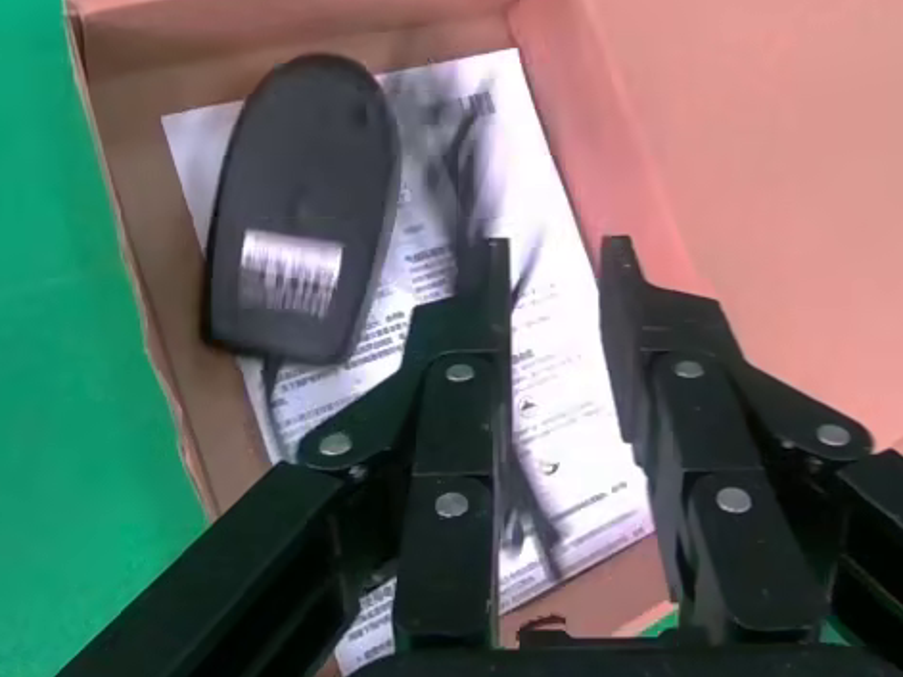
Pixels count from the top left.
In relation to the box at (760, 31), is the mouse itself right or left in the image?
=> Left
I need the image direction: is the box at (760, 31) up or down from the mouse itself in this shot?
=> Up
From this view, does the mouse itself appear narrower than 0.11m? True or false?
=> True
